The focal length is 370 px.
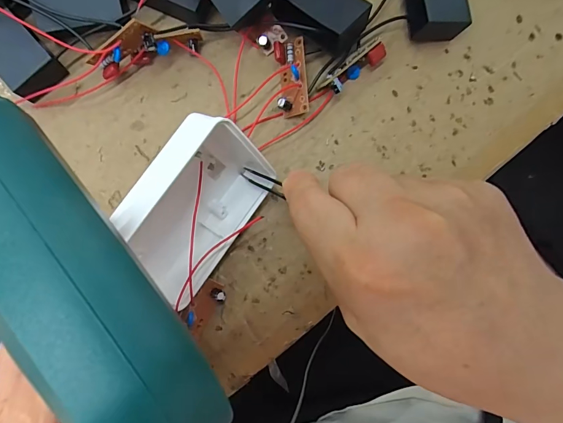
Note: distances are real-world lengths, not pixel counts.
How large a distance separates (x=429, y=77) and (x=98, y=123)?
0.199 metres

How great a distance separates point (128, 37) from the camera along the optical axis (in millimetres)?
195

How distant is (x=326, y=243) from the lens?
0.438 ft

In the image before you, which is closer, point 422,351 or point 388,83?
point 422,351

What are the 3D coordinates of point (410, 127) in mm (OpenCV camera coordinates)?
(75, -49, 222)

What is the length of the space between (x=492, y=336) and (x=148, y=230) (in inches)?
6.04

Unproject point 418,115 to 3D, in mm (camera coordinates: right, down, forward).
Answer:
(80, -57, 223)

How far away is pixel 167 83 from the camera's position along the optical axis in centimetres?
21.9

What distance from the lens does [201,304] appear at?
0.661 feet

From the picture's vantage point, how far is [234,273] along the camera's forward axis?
20.9 centimetres

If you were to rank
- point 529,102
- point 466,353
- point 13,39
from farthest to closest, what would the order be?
point 529,102, point 13,39, point 466,353

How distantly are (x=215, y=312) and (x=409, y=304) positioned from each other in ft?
0.387

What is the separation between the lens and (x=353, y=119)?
8.71 inches

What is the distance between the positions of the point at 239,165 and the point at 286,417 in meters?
0.269

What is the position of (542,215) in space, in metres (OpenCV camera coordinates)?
(0.688, 0.011, 1.013)

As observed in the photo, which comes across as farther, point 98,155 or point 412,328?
point 98,155

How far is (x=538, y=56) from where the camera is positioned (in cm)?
23.0

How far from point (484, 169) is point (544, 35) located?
0.093m

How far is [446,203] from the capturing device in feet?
0.429

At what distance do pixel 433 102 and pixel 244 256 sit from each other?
0.471ft

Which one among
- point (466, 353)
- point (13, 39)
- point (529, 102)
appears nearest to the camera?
point (466, 353)

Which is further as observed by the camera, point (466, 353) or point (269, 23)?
point (269, 23)

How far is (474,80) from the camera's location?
0.226 metres
